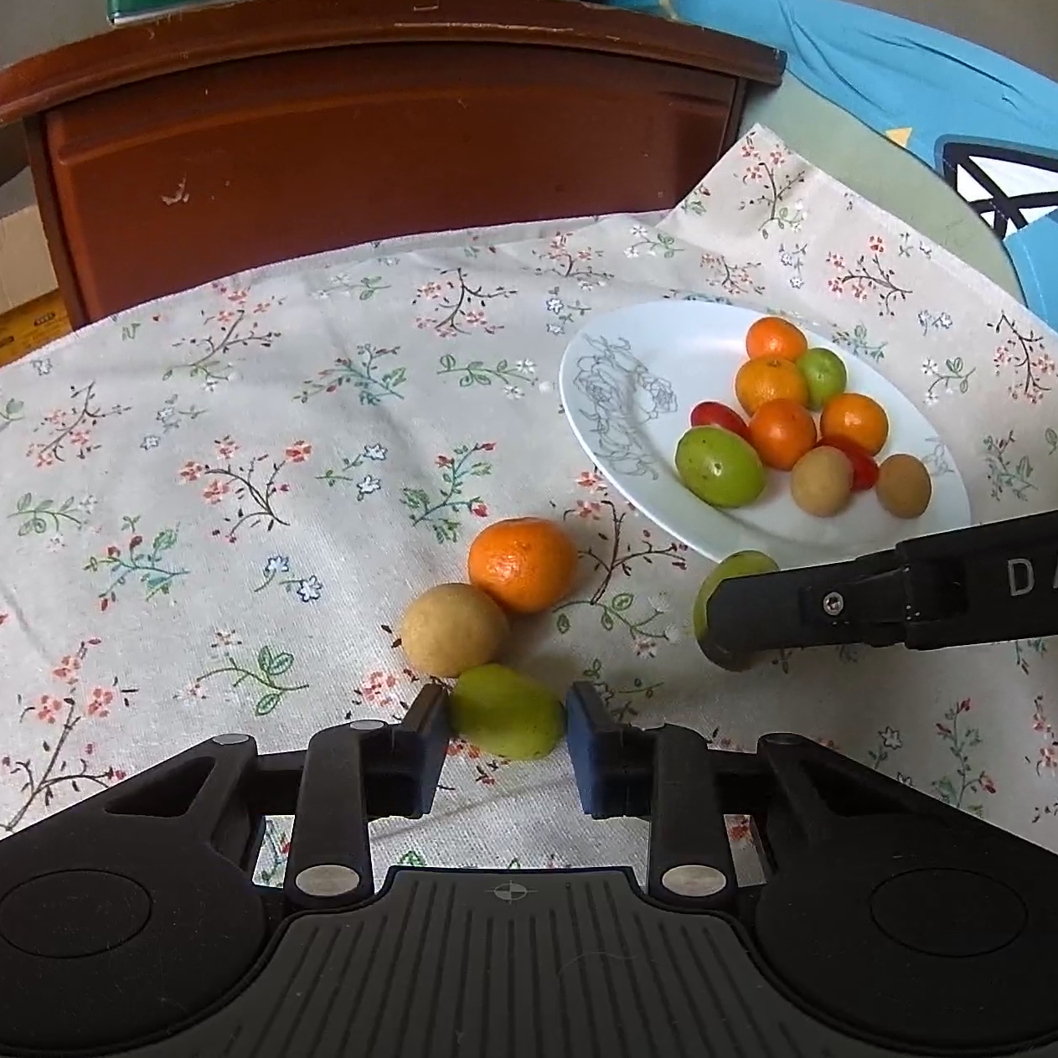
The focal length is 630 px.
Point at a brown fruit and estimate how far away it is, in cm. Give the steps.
Location: (455, 629)
Endpoints: (402, 651), (500, 607)
Size in the image = sqrt((500 - 402)**2 + (651 - 607)**2) = 107 px
Actual size ~ 3.0 cm
Depth = focal length * actual size / size in the image = 630 * 3.0 / 107 = 17.7 cm
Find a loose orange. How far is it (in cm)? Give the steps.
Location: (522, 565)
Endpoints: (467, 565), (576, 565)
Size in the image = 576 - 467 = 109 px
Actual size ~ 3.3 cm
Depth = focal length * actual size / size in the image = 630 * 3.3 / 109 = 19.1 cm
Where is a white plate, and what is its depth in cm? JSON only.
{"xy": [621, 389], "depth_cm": 26.5}
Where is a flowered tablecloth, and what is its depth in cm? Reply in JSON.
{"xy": [177, 472], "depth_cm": 22.3}
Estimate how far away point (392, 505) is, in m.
0.219
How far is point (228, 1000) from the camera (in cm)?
3.9
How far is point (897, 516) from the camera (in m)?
0.238
